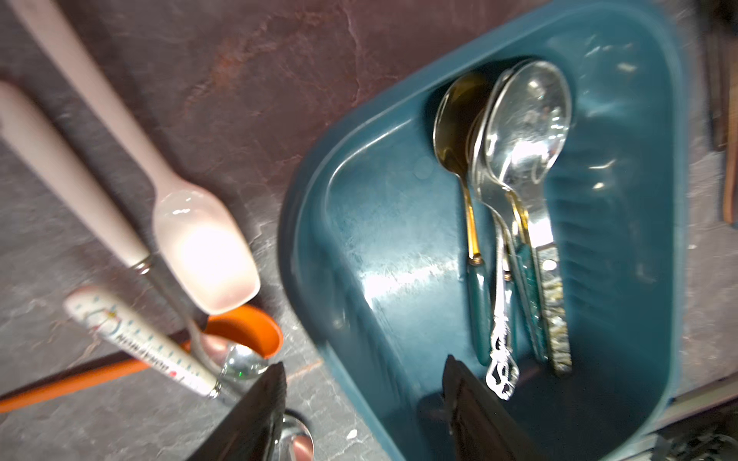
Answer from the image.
Prompt: Trimming the picture strip by strip from its top, does the orange spoon at x=248, y=332 survive longer than the white spoon at x=207, y=259?
Response: yes

Prompt: If the white spoon at x=207, y=259 slid sideways at a constant speed, which way, right or left, would get it out of the photo sooner?
Response: left

Prompt: In a 180-degree rotated copy of this photo, is the gripper to the left of the orange spoon at x=248, y=332?
Response: yes

Prompt: If the gripper was sweeping leftward in the camera view to line up with the white spoon at x=207, y=259 and stopped now, which describes its error, overshot or stopped short?
Response: stopped short

